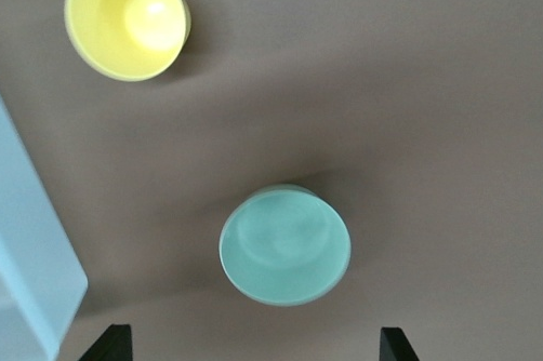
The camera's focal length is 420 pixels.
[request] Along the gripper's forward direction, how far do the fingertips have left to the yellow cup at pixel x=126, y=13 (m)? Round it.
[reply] ~0.20 m
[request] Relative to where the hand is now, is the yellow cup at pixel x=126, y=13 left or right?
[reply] Left
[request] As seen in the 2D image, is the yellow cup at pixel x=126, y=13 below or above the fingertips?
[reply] Above
